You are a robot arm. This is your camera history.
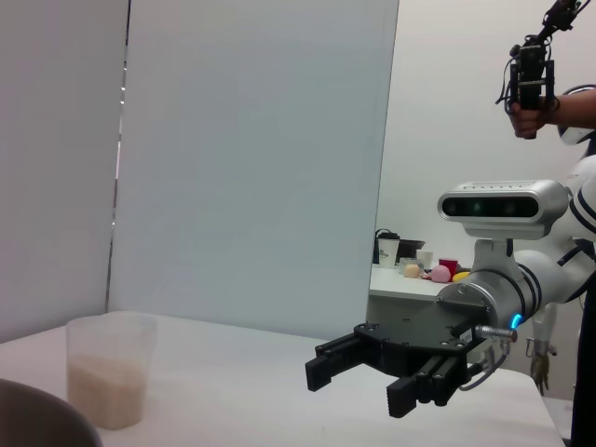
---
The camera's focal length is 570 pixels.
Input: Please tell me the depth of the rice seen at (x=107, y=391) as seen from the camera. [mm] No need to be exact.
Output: 457 millimeters
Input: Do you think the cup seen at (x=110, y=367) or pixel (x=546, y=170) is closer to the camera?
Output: the cup seen at (x=110, y=367)
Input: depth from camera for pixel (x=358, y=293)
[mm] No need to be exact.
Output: 788 millimeters
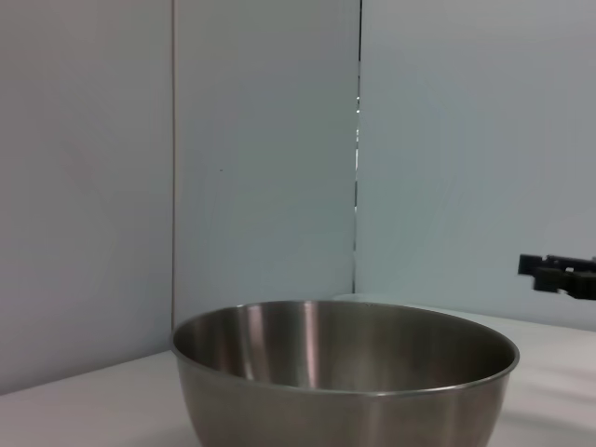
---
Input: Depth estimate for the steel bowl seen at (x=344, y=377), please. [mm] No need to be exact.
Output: 433 millimeters
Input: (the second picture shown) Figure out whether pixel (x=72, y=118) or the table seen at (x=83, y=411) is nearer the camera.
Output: the table seen at (x=83, y=411)
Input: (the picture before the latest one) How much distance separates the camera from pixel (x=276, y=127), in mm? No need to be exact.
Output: 802 millimeters
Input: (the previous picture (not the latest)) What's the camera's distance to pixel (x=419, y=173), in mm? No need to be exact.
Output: 2165 millimeters
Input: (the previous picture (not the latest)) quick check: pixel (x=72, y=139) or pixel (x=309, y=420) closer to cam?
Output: pixel (x=309, y=420)
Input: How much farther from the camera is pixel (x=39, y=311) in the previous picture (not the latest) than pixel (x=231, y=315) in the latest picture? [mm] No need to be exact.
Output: 301 millimeters
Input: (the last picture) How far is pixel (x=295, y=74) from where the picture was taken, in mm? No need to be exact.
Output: 802 millimeters
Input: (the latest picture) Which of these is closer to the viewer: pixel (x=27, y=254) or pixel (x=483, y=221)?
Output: pixel (x=27, y=254)
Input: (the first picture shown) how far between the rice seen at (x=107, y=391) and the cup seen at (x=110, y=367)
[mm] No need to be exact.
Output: 19 millimeters
